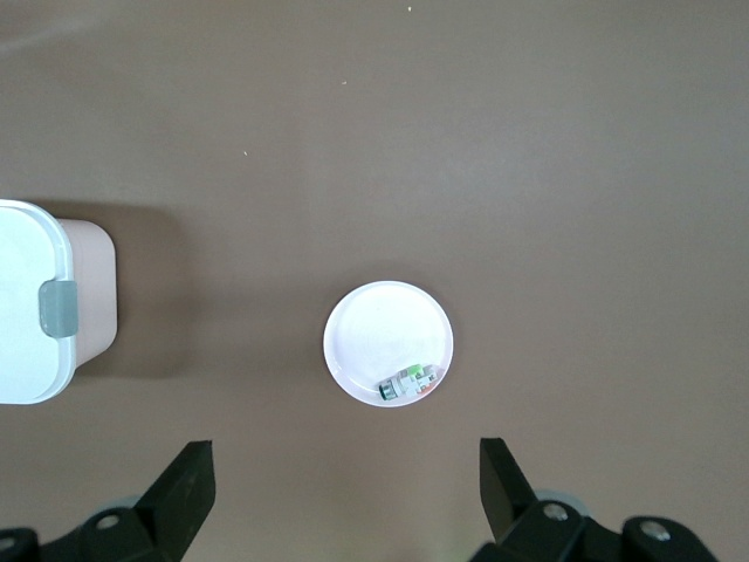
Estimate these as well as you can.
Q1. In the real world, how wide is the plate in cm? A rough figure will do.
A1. ~18cm

